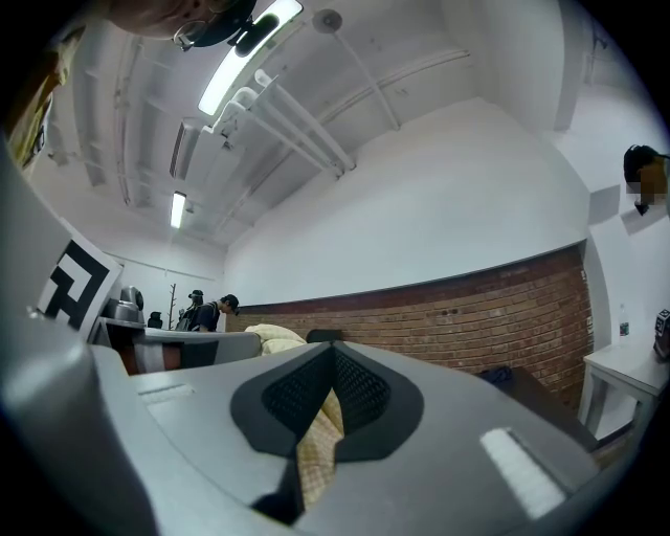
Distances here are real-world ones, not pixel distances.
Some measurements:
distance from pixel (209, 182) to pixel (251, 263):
1.5 m
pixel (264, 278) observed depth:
2.3 m
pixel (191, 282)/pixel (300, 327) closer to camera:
pixel (300, 327)
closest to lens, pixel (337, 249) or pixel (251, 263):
pixel (337, 249)
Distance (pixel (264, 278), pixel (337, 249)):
1.4 m
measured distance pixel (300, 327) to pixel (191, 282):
3.3 m
